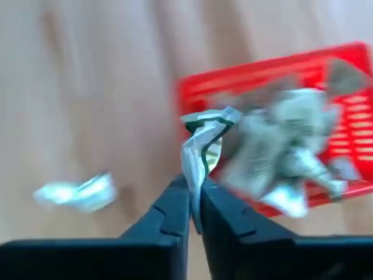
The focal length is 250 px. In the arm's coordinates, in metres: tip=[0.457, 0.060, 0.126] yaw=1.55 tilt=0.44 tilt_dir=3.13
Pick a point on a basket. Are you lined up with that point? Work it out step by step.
Basket: pixel (353, 86)
Going straight down, the gripper lands at: (182, 171)
Offset right in the image ≈ 0.137 m
Offset up in the image ≈ 0.071 m
Image right, in the arm's axes = (cos(yaw), sin(yaw)) = (cos(1.55), sin(1.55)) = (0.021, 1.000)
Image up, in the arm's axes = (-sin(yaw), cos(yaw)) = (-1.000, 0.021)
Move = offset right × image right + offset up × image up = 0.137 × (0.021, 1.000) + 0.071 × (-1.000, 0.021) = (-0.068, 0.138) m
Target = tip + move = (0.457, 0.060) + (-0.068, 0.138) = (0.389, 0.198) m
Distance to move = √((-0.068)² + 0.138²) = 0.154 m
Lined up (within 0.02 m)? 0.154 ≥ 0.02, so no
